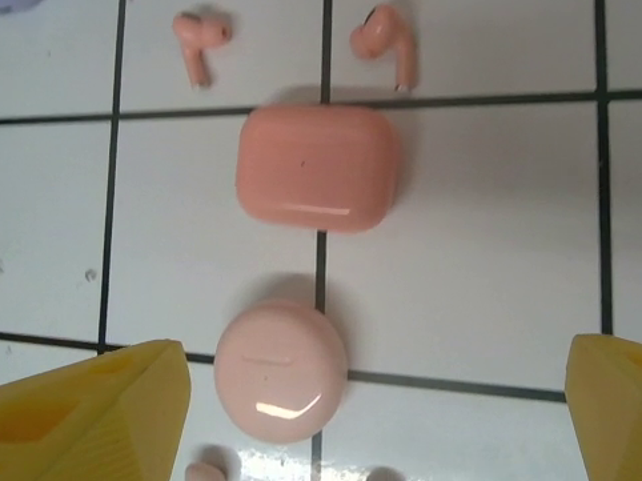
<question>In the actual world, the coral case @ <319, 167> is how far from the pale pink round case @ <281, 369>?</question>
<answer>0.071 m</answer>
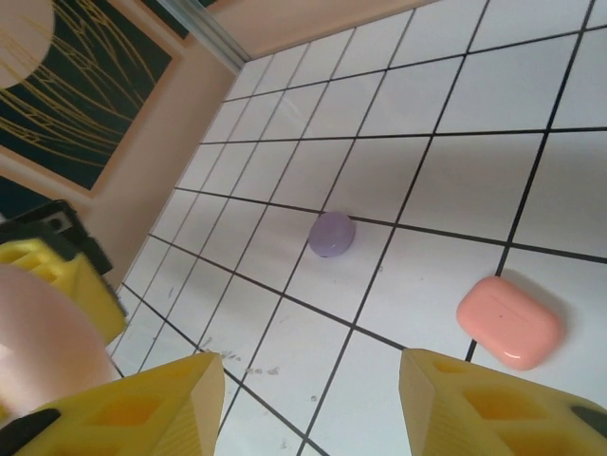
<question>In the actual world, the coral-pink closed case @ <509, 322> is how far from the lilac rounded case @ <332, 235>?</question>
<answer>0.180 m</answer>
